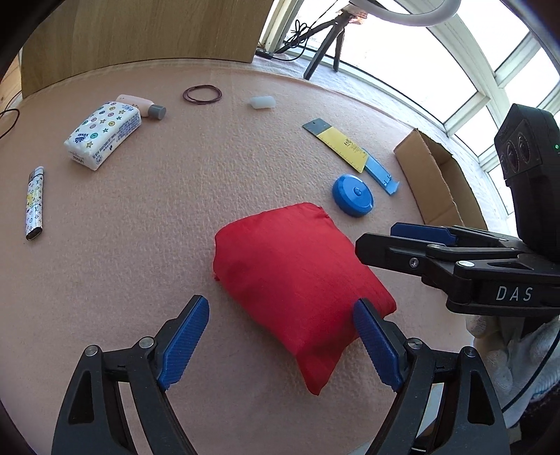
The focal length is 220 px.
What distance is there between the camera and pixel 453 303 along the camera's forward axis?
6.1cm

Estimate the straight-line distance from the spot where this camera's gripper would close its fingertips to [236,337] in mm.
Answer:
46

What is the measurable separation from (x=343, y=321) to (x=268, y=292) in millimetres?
48

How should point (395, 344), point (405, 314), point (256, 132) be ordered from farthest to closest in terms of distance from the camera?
point (256, 132)
point (405, 314)
point (395, 344)

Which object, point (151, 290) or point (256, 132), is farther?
point (256, 132)

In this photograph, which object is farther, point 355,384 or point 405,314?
point 405,314

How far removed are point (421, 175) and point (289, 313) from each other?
11.74 inches

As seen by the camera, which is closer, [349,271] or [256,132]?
[349,271]

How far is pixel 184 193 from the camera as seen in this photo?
0.541ft

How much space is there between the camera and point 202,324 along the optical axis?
4.08 inches

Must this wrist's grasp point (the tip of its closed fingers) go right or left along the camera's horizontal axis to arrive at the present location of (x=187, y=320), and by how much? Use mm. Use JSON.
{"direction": "left", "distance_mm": 42}

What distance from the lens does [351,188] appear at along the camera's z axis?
0.22 m

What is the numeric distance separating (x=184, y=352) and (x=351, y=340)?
0.332 ft

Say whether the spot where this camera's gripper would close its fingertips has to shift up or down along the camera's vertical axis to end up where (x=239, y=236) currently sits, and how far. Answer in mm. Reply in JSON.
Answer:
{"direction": "up", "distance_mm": 36}

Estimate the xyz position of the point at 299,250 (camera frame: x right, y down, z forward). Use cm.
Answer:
(1.1, 0.7, 13.0)

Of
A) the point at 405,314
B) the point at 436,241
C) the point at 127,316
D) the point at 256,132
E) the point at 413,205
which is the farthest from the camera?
the point at 413,205

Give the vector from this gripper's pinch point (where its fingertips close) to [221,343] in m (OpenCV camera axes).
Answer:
(-0.041, 0.036, 0.001)

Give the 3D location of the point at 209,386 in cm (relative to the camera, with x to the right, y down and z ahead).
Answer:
(-4.9, 10.0, 11.5)

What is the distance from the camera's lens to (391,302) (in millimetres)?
143

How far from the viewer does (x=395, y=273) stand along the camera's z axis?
0.697 ft

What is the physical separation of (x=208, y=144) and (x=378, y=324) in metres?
0.21

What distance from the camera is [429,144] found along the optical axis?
0.31 meters

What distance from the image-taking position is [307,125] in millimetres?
261

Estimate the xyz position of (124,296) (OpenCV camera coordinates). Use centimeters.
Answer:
(-11.0, 4.0, 11.8)

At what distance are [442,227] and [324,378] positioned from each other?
0.15 meters

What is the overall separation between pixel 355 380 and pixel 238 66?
18.68 inches

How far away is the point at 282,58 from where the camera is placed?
1.172ft
